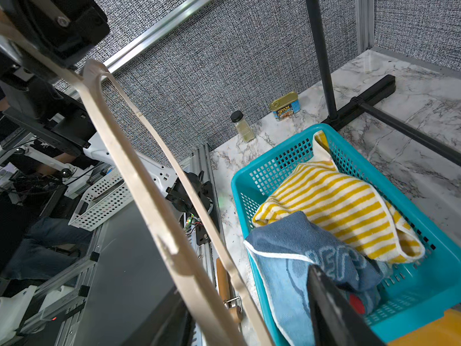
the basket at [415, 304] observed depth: 22.6 centimetres
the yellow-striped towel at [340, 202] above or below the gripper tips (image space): above
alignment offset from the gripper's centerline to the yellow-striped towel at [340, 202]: right: 15.3 centimetres / down: 11.8 centimetres
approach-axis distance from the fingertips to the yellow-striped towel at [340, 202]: 22.3 centimetres
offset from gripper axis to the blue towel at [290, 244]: right: 5.1 centimetres / down: 12.9 centimetres
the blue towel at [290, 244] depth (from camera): 27.9 centimetres
